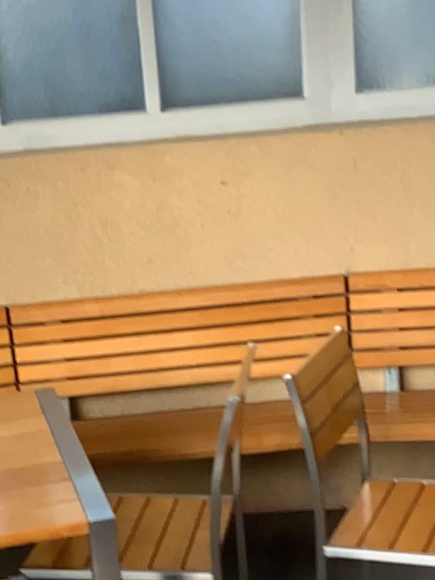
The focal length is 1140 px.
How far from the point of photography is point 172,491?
3.57 m

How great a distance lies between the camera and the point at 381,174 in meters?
3.64

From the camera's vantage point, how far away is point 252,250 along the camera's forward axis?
3.67 meters

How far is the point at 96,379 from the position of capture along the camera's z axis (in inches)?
141

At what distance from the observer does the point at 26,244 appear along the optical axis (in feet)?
11.8

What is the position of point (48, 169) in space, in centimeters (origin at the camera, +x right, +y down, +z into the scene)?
(-53, -37, 357)

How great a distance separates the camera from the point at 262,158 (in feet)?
11.9

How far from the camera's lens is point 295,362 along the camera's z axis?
3634 millimetres

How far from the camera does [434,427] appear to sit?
11.3 feet

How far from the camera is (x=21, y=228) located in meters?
3.58
